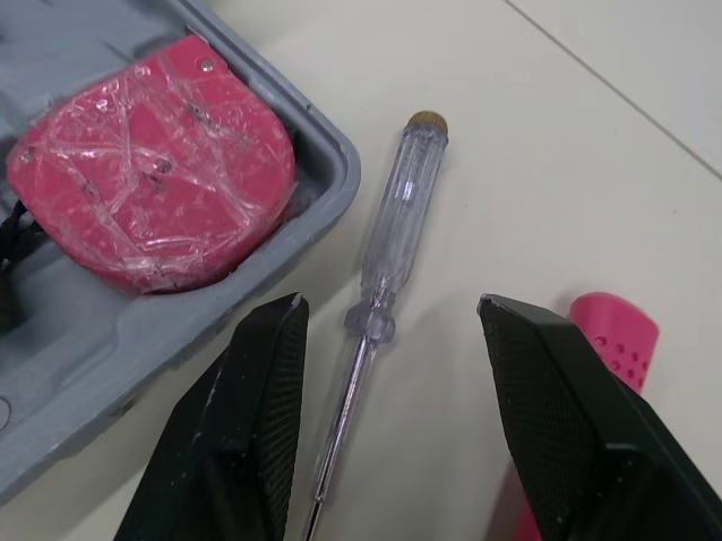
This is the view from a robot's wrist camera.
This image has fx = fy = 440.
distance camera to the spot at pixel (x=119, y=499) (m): 0.088
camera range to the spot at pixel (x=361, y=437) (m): 0.103
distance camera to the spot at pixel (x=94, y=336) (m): 0.096
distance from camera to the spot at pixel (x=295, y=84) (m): 0.134
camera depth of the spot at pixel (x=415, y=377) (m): 0.110
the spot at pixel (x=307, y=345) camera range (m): 0.110
